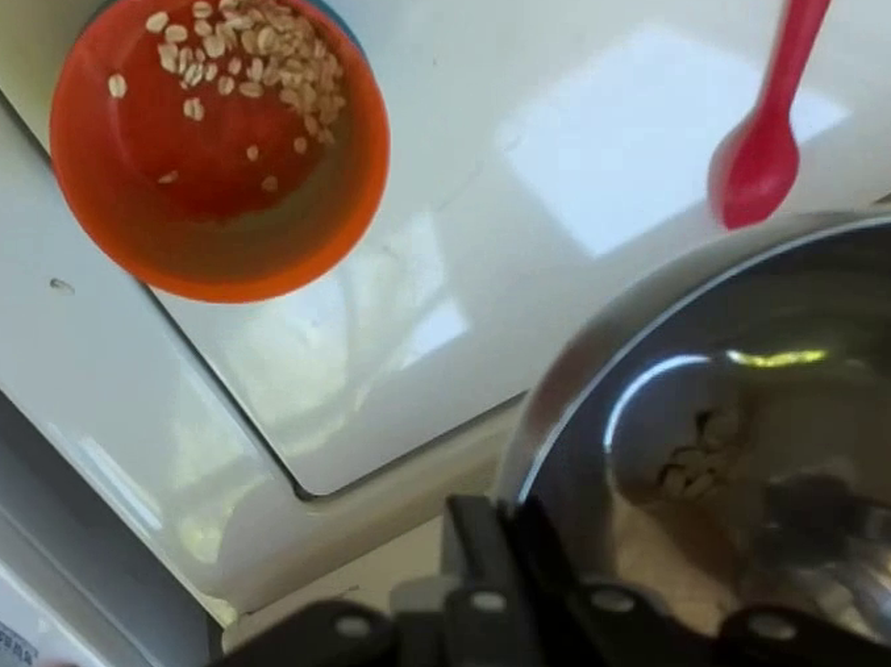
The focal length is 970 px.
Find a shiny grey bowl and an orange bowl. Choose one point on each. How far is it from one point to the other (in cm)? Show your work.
Shiny grey bowl: pixel (836, 425), depth ≈ 19.5 cm
Orange bowl: pixel (228, 241), depth ≈ 39.9 cm
Gap across the image ≈ 16.3 cm
Depth gap = 39.9 − 19.5 = 20.4 cm
Straight-line distance = √(gap across the image² + depth gap²) = √(16.3² + 20.4²) = 26.1 cm
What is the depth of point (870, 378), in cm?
18.6
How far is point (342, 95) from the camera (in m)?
0.370
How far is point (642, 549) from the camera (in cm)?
20.7
